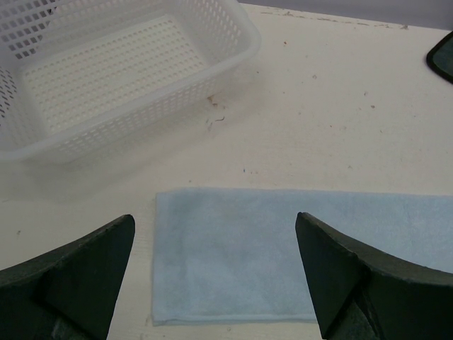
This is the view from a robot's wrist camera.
Compute the distance from the fingertips to the white basket located at (93,70). Measure in centimetres. Round it. Leave out the unit. 40
Is the light blue towel located at (227,262) inside 50 centimeters of the manipulator's finger tips? Write 1 for yes and 0 for no. 1
